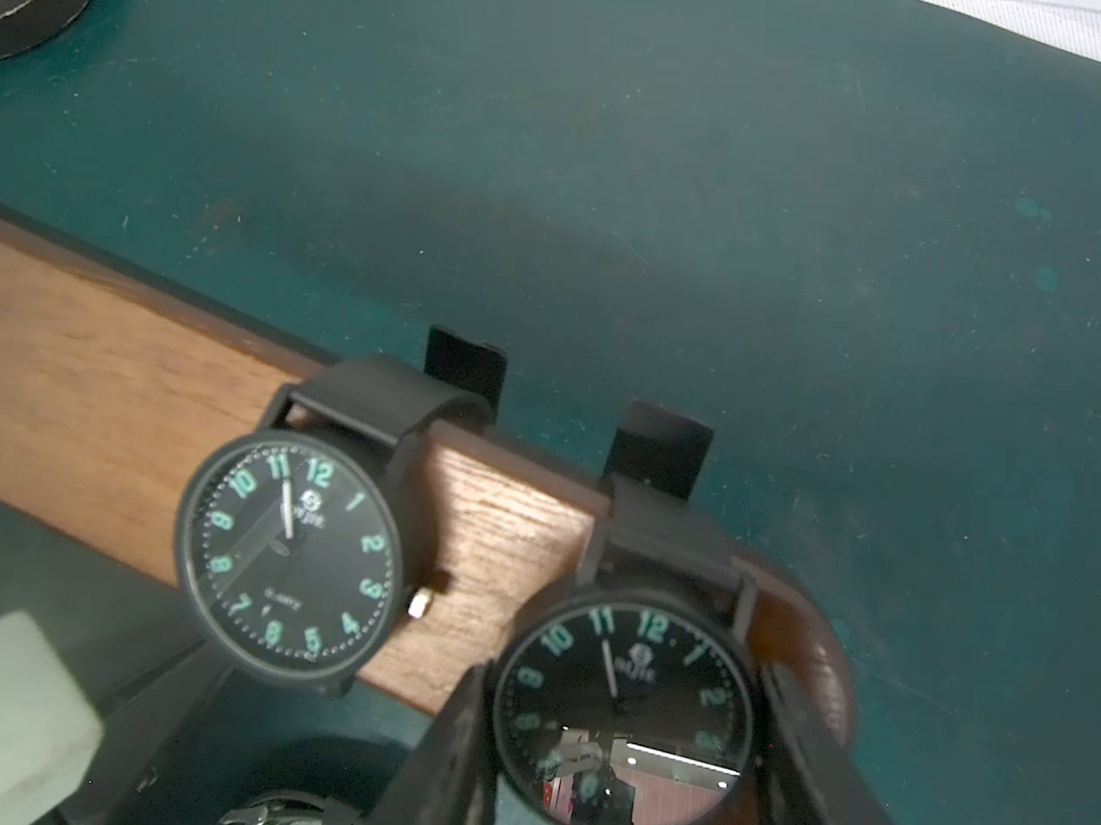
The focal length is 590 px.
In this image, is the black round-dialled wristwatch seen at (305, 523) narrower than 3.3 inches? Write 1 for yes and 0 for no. 1
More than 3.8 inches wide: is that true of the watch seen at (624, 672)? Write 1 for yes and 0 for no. 0
